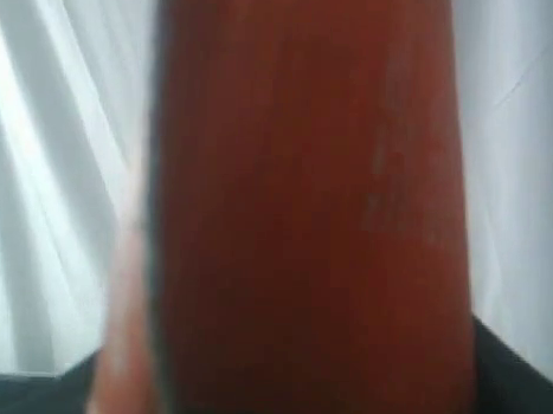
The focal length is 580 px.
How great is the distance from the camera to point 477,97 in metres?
0.57

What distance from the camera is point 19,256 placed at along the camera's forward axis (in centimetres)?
117.6

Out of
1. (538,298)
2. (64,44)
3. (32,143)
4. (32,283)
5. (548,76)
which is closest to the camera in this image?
(548,76)

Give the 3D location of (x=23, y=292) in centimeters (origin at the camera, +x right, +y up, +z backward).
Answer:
(-50.8, -17.1, -123.3)

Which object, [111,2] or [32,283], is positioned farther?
[32,283]

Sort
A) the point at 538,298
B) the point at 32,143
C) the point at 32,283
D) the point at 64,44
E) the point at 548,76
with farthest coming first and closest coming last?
the point at 32,283 > the point at 32,143 > the point at 64,44 > the point at 538,298 > the point at 548,76

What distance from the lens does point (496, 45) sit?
1.778 feet

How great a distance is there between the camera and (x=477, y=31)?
0.55 m

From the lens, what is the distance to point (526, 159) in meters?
0.58

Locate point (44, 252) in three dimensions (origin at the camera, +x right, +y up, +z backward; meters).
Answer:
(-0.429, -0.083, -1.127)

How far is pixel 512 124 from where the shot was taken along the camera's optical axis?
568 mm

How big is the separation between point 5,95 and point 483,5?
751 mm

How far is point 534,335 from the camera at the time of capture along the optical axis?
0.67 metres

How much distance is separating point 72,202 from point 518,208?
718mm

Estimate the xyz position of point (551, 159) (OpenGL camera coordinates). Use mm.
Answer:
(272, 47, -565)

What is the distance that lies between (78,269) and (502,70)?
2.718 feet

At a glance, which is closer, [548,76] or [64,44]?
[548,76]

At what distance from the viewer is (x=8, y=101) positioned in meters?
0.95

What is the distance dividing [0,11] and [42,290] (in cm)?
56.0

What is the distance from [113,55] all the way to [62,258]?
478mm

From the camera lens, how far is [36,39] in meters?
0.84

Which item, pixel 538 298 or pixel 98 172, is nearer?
pixel 538 298

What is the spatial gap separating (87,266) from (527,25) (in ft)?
2.76
